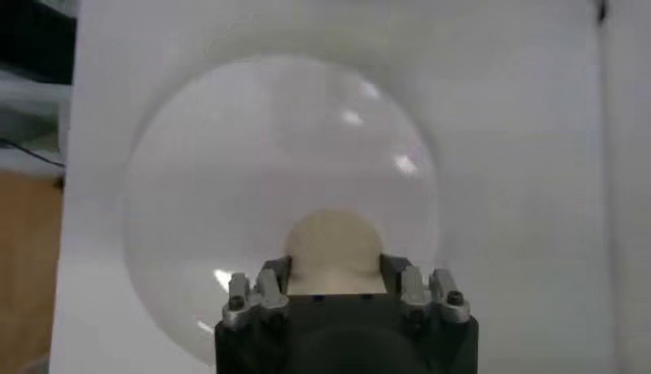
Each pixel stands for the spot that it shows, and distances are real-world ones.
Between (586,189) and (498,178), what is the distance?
0.358ft

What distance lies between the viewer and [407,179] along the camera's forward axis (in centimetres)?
35.4

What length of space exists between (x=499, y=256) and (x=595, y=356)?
6.20 inches

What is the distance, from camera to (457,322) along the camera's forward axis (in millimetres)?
153

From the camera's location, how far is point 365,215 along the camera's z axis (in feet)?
1.18

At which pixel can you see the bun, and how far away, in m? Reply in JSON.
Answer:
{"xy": [333, 246], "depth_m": 0.231}

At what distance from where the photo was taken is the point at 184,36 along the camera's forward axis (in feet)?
1.18

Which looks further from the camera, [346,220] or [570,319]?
[570,319]

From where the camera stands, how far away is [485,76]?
388 millimetres

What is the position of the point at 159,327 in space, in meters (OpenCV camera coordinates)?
(-0.163, 0.130, 0.322)

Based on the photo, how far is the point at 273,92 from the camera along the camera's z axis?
34.3 cm

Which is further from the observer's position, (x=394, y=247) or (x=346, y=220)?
(x=394, y=247)

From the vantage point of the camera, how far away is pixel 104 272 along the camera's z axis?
33.2 centimetres

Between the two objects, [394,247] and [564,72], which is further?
[564,72]

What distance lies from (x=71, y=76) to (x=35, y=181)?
18.55 inches

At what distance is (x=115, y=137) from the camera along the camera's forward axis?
0.34 metres

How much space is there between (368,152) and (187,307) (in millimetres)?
241

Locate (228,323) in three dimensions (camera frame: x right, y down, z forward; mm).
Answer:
(-43, 56, 144)

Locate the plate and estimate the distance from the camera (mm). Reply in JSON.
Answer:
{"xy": [204, 183], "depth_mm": 342}
